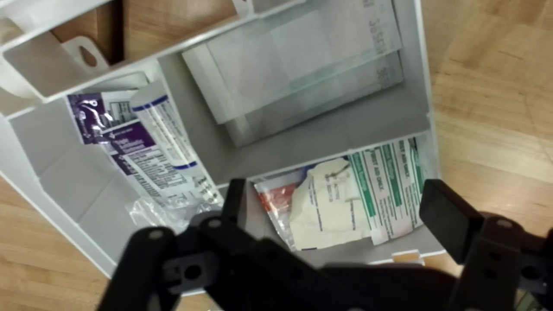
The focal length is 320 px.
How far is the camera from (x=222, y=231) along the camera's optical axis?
10.8 cm

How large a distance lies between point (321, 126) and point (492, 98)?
0.098m

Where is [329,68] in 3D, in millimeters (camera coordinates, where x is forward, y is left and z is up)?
(162, -27, 45)

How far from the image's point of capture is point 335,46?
0.156 m

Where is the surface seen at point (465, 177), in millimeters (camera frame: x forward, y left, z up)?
(208, -123, -15)

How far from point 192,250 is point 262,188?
86mm

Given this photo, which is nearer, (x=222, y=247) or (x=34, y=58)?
(x=222, y=247)

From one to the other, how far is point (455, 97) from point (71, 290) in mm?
374

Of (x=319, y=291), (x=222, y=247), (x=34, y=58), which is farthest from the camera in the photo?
(x=34, y=58)

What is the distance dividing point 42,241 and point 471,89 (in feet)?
1.137

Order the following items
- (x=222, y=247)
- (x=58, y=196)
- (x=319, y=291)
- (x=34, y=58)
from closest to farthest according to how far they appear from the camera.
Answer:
1. (x=319, y=291)
2. (x=222, y=247)
3. (x=34, y=58)
4. (x=58, y=196)

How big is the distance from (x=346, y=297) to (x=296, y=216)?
0.129 meters

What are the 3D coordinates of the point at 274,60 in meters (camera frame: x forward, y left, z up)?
(0.160, 0.001, 0.048)

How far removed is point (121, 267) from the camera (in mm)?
90

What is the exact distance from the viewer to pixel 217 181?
6.63 inches

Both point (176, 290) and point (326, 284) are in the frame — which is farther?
point (176, 290)

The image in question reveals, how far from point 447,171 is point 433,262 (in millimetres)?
94

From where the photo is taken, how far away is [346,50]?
0.157 m

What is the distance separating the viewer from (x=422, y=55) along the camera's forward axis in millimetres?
137

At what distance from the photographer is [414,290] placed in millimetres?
85

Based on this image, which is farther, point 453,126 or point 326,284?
point 453,126

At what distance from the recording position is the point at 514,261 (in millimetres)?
88

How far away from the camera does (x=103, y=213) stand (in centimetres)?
21.0
